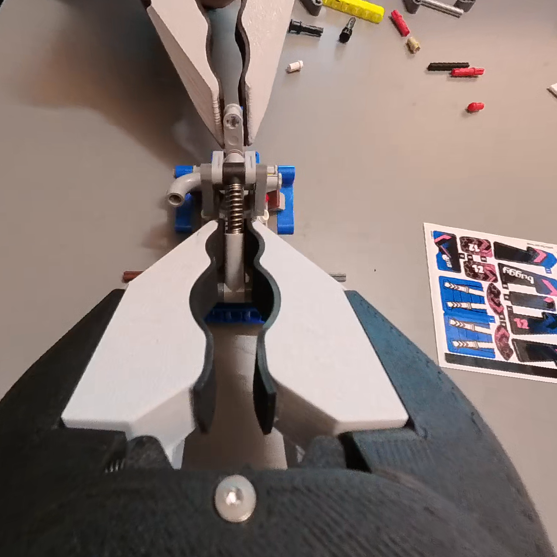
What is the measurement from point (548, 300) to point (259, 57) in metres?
0.197

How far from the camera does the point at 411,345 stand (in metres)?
0.084

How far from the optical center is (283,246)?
0.114m

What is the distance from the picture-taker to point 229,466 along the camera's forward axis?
0.147 metres

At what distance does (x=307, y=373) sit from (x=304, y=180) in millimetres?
149

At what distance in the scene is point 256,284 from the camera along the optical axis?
10.6cm

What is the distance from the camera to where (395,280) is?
0.638 ft

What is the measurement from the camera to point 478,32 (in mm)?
288

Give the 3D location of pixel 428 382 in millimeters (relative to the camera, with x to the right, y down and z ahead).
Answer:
(29, 20, 77)

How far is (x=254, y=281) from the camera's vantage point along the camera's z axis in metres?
0.106

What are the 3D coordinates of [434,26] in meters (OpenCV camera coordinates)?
(0.119, -0.199, 0.279)

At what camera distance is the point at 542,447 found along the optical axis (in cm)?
18.3

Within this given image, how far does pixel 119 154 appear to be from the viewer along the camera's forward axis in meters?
0.179

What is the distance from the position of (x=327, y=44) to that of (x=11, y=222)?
0.236 m

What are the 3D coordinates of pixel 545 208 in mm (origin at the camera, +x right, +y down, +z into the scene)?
(160, -45, 236)

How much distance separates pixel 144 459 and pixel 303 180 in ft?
0.567
